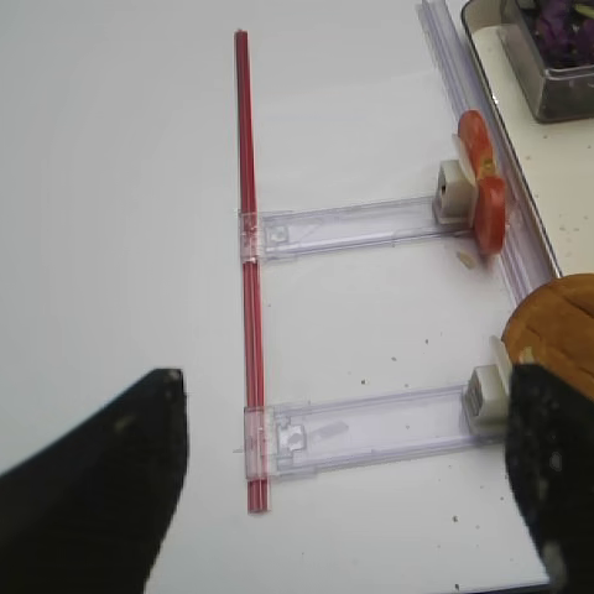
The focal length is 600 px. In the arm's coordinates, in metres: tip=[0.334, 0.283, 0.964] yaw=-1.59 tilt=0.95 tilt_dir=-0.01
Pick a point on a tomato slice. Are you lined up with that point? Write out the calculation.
Tomato slice: pixel (472, 130)
Where the gripper would land, going straight down: (350, 561)
Error right in the image ≈ 0.079 m
Error up in the image ≈ 0.231 m
Image right, in the arm's axes = (cos(yaw), sin(yaw)) = (cos(-1.59), sin(-1.59)) = (-0.019, -1.000)
Image up, in the arm's axes = (-sin(yaw), cos(yaw)) = (1.000, -0.019)
Move = error right * image right + error up * image up = 0.079 * (-0.019, -1.000) + 0.231 * (1.000, -0.019) = (0.229, -0.083) m
Goal = tip + move = (0.334, 0.283) + (0.229, -0.083) = (0.563, 0.200) m
Distance to move = sqrt(0.229^2 + (-0.083)^2) = 0.244 m
Lined up (within 0.02 m)? 0.244 >= 0.02, so no
